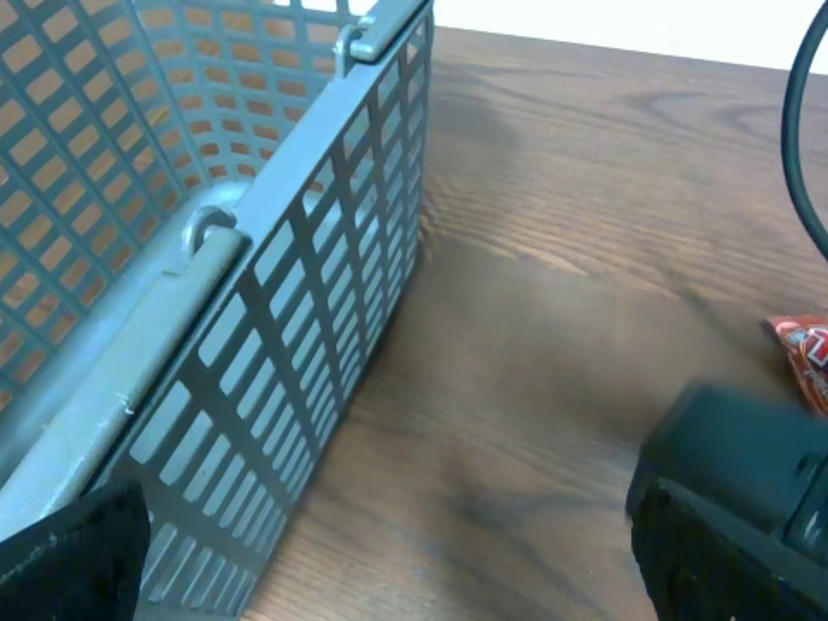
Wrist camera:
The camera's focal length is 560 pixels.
Find the left/right offset of the basket at 128,164 relative to the tips of the gripper. Reply in plain English.
Something like 8.2 in to the left.

What distance separates the basket at 128,164 from the camera? Reply in plain English.
Roughly 17.5 in from the viewpoint.

